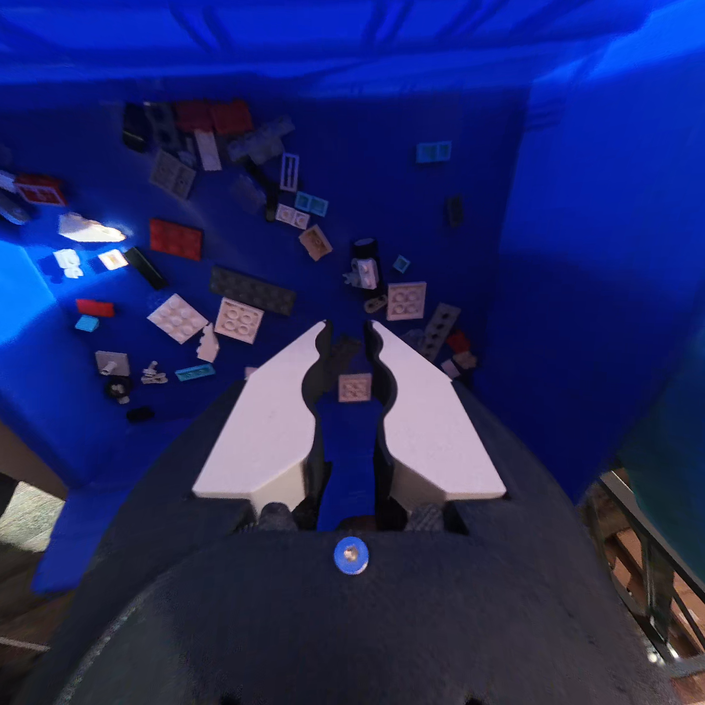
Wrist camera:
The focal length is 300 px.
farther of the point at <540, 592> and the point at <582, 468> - the point at <582, 468>
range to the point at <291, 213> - 16 cm
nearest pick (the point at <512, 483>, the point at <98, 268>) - the point at <512, 483>
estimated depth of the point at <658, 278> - 10 cm
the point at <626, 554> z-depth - 214 cm
